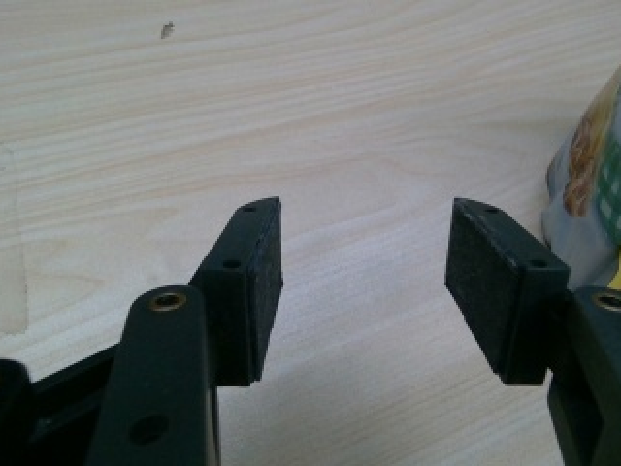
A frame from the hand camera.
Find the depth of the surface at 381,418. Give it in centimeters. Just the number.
12.4
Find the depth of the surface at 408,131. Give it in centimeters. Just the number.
19.5
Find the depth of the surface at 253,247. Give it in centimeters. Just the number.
8.6
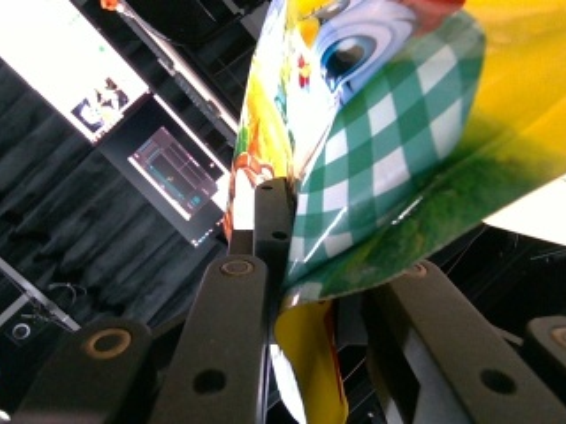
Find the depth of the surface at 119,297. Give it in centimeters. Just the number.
225.6
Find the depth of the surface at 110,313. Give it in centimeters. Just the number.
225.7
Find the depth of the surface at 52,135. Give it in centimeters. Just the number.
212.0
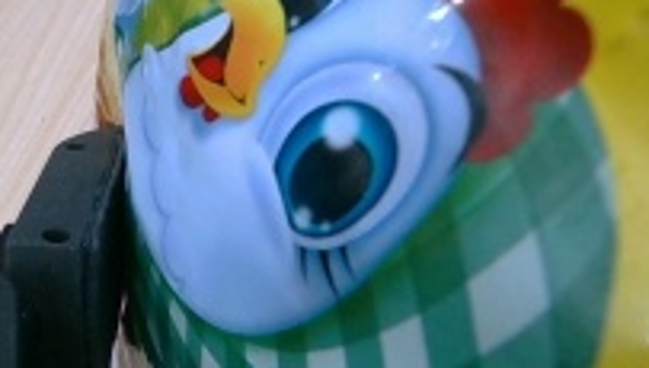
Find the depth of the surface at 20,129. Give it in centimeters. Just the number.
26.7
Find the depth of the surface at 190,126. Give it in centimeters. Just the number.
6.0
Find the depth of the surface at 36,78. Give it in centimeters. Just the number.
27.9
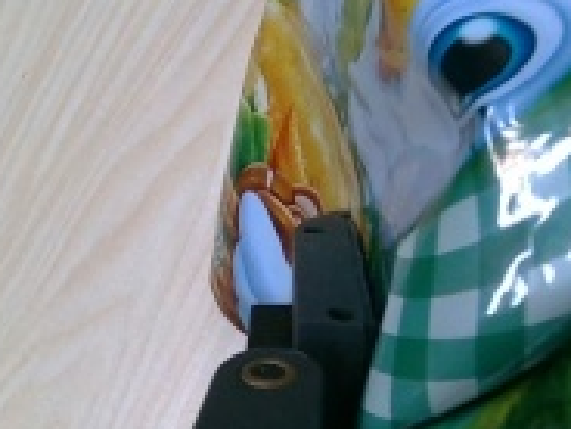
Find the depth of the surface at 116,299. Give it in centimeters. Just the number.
19.2
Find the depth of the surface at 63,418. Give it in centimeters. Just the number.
18.5
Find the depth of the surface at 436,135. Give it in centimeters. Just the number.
6.4
